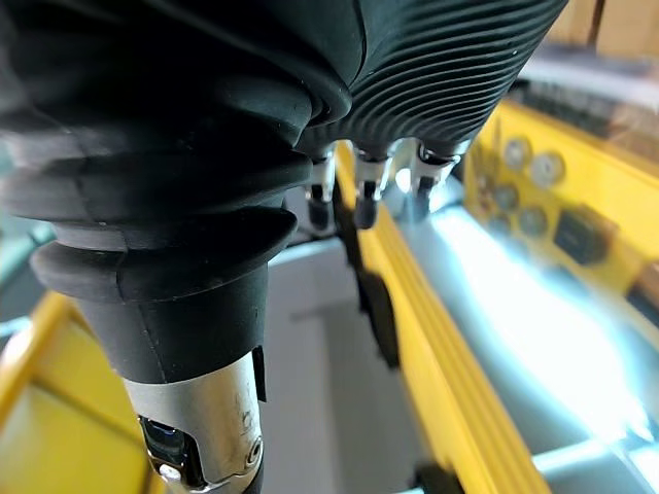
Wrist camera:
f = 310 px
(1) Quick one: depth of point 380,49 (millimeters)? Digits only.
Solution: 79
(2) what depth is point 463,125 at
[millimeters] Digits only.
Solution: 117
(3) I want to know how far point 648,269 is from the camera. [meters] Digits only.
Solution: 0.530
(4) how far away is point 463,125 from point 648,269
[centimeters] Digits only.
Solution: 66.3
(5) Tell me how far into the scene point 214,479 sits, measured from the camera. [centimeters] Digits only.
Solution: 8.1
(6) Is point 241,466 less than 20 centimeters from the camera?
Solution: Yep.
